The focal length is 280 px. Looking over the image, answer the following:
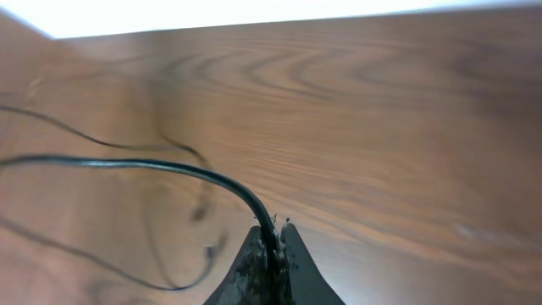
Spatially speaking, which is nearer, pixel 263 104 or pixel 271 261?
pixel 271 261

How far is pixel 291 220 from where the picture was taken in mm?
410

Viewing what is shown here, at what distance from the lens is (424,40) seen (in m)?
0.399

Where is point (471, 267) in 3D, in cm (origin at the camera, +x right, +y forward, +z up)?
(23.4, 31.3, -13.4)

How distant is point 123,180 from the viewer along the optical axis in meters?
0.568

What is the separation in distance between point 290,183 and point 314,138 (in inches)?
3.10

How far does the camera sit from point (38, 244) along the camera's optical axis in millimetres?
625

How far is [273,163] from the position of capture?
1.459ft

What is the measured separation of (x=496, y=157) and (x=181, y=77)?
0.546m

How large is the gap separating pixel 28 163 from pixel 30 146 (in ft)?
0.173

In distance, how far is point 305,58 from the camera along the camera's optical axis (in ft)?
1.545

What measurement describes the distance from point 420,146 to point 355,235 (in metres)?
0.149

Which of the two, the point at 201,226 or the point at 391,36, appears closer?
the point at 391,36

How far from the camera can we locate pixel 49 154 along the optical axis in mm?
696

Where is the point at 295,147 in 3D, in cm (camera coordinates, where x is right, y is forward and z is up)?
(4.2, 43.6, 0.5)

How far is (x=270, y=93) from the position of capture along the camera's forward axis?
1.575ft

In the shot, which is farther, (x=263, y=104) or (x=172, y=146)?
(x=172, y=146)
